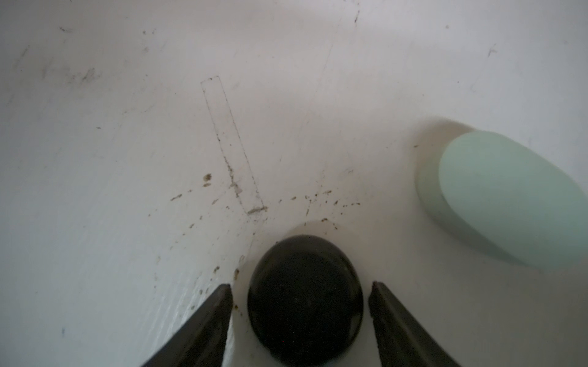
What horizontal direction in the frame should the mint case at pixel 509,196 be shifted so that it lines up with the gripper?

left

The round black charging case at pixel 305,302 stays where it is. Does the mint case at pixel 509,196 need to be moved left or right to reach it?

left

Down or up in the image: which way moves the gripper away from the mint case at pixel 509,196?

down

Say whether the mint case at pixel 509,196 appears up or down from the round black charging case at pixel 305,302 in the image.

up

